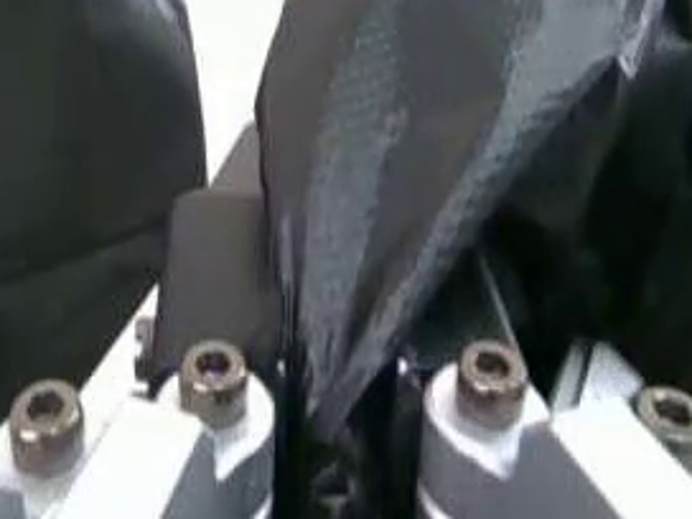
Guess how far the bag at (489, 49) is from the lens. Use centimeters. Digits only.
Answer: 10.4
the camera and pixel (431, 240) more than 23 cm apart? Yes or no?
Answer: No
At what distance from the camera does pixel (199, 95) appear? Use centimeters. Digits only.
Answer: 49.1
